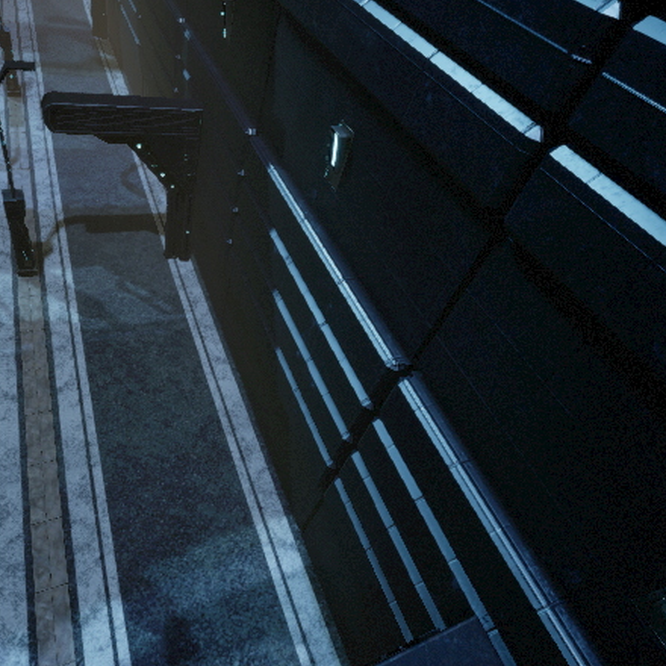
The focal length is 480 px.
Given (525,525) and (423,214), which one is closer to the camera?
(525,525)

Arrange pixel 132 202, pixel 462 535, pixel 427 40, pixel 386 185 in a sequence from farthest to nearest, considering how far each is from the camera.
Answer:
pixel 132 202 → pixel 386 185 → pixel 462 535 → pixel 427 40

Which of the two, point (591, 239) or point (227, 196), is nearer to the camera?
point (591, 239)

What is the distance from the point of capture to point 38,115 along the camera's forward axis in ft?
59.1

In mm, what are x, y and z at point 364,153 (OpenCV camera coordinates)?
(390, -2422, 6502)

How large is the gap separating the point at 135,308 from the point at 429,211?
10.1 metres

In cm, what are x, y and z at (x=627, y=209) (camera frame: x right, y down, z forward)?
(205, -88, 360)

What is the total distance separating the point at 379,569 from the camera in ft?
24.4

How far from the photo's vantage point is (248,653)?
8.84 metres

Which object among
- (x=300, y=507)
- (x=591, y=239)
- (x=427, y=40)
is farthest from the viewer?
(x=300, y=507)

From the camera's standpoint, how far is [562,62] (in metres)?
3.79

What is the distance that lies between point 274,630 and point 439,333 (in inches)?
274

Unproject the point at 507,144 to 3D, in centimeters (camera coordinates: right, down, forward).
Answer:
(150, -165, 432)

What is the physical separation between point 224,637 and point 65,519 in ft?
12.5

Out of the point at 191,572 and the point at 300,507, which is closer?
the point at 191,572

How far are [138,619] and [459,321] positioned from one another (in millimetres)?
7872

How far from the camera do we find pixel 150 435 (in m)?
10.9

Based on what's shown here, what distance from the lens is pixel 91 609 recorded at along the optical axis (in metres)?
8.48

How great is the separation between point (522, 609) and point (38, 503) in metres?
8.83

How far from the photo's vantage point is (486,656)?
17.5 feet

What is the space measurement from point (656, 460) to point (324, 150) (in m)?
5.70

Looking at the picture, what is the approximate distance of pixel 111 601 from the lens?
28.4ft

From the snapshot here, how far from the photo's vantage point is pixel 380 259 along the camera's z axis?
21.4 ft
